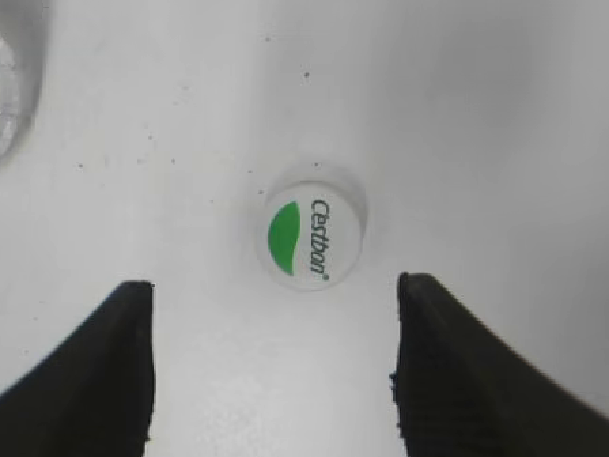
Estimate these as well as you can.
From the camera, how far is the cap at (313, 237)?
(A) 0.188 metres
(B) 0.363 metres
(A)
Estimate depth: the point at (428, 65).
(A) 0.115 metres
(B) 0.192 metres
(C) 0.322 metres
(D) 0.069 metres
(B)
I wonder if the point at (48, 362) is further away from the camera than the point at (256, 208).
(A) Yes
(B) No
(B)
Give the depth of the point at (295, 342) relative to the camera.
(A) 0.429 metres
(B) 0.048 metres
(C) 0.100 metres
(D) 0.207 metres
(D)
how far is the cap at (313, 237) from the point at (295, 342) in real life
(A) 0.166 metres
(B) 0.080 metres
(C) 0.038 metres
(C)
How far from the point at (560, 337) is the point at (48, 362)?
(A) 0.156 metres
(B) 0.337 metres
(A)
Depth reading at the point at (261, 144)?
(A) 0.094 metres
(B) 0.426 metres
(C) 0.044 metres
(D) 0.200 metres
(D)
Work out how far the point at (560, 337) is from the camera's viewpoint.
(A) 0.106 metres
(B) 0.200 metres
(C) 0.378 metres
(B)
